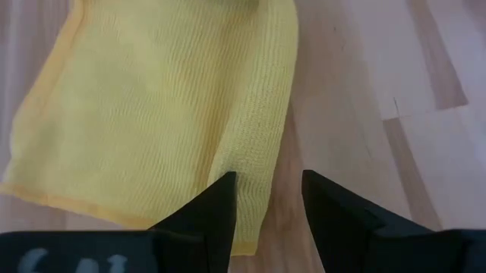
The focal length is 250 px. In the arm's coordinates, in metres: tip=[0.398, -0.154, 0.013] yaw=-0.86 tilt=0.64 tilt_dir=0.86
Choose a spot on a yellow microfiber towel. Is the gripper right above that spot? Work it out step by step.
Yellow microfiber towel: pixel (150, 114)
Going straight down, the gripper lands at: (268, 183)
Gap right in the image: about -0.063 m
Gap up in the image: about 0.039 m
Image right, in the arm's axes = (cos(yaw), sin(yaw)) = (cos(-0.86), sin(-0.86)) = (0.652, -0.758)
Image up, in the arm's axes = (-sin(yaw), cos(yaw)) = (0.758, 0.652)
Move = gap right * image right + gap up * image up = -0.063 * (0.652, -0.758) + 0.039 * (0.758, 0.652) = (-0.012, 0.073) m
Target = tip + move = (0.398, -0.154) + (-0.012, 0.073) = (0.386, -0.081) m
Length of the move = sqrt((-0.012)^2 + 0.073^2) = 0.074 m
Lined up (within 0.02 m)? 0.074 >= 0.02, so no
